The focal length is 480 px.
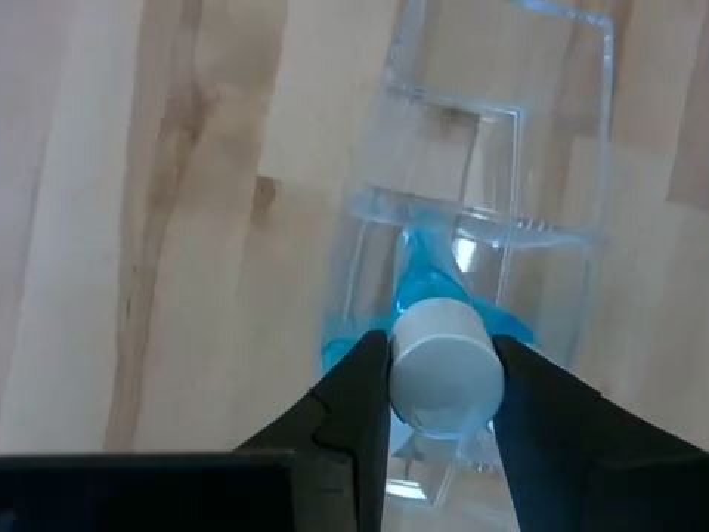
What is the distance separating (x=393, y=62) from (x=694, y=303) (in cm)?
17.9

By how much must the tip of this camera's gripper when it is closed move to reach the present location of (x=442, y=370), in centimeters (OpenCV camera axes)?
(-0.3, 0.0, -1.7)

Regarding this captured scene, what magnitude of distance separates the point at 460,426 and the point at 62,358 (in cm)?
20.7

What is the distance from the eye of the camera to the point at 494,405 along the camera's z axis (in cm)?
9.1

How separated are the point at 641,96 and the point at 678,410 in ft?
0.487

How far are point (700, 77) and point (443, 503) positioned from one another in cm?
23.0

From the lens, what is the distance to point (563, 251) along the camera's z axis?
0.213 metres

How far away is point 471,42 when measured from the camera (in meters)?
0.210

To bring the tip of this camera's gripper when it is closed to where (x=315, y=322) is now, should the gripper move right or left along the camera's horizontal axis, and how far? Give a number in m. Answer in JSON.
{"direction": "left", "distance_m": 0.037}

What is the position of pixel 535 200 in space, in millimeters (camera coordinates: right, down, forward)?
(82, -30, 212)

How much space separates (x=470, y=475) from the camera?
0.728 feet

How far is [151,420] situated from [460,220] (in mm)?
169

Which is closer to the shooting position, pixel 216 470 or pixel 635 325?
pixel 216 470

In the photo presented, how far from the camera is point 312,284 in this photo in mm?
218

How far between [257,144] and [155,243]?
65 mm

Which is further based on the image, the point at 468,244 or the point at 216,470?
the point at 468,244

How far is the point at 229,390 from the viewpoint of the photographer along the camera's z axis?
22.6cm

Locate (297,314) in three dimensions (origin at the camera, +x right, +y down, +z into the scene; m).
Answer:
(-0.025, 0.022, 0.221)

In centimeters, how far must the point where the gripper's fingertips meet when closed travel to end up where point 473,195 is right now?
12.0

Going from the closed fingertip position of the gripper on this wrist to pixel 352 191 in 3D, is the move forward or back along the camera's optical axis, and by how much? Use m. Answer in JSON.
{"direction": "forward", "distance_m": 0.106}

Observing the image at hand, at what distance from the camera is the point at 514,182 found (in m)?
0.211

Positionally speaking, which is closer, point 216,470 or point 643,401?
point 216,470

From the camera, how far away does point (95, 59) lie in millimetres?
222

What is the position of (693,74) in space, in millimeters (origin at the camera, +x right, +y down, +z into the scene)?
(153, -86, 202)

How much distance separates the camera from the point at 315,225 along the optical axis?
0.710 feet
